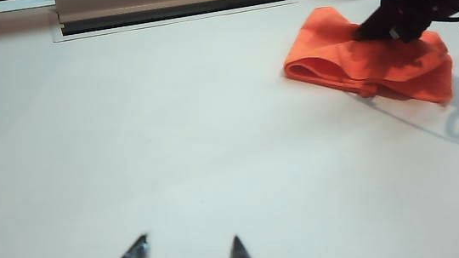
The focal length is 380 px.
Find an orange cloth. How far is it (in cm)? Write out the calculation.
Location: (390, 68)
Opposite edges: (296, 39), (450, 76)
Apparent span = √((450 - 296)² + (76 - 39)²) = 158 px
True span ≈ 16.9 cm
Distance = focal length · true span / apparent span = 380 · 16.9 / 158 = 40.6 cm
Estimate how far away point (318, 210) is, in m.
0.289
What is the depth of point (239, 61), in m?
0.486
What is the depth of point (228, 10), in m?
0.637
